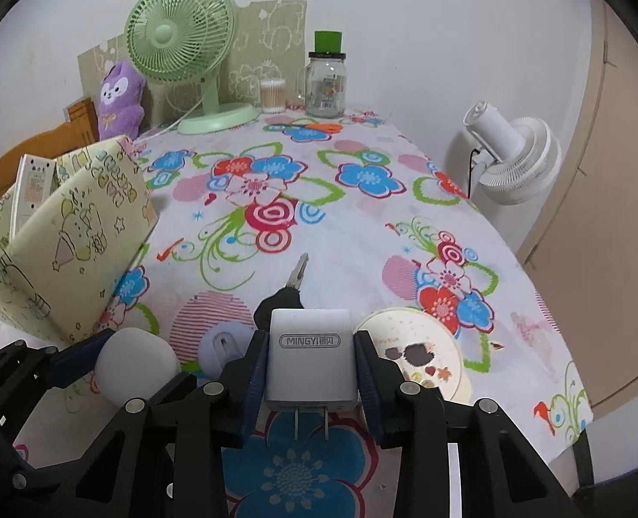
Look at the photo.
What's the range from the camera to the surface at 341,230 (millimetres)? Number only.
227
Which of these is closer to the viewer: the surface at 458,265 or the surface at 280,144?
surface at 458,265
Who's closer to the camera, the surface at 379,277 or the surface at 208,347?
surface at 208,347
How far is it from the surface at 458,265 over to the surface at 379,277 (millimetres)? Number only.
76
Quick check: how far is the surface at 208,347 from the surface at 341,230 (millimetres)? Number only.
143
Tell me the distance between the camera and the surface at 464,144. Answer in millimetres. Number only.
693
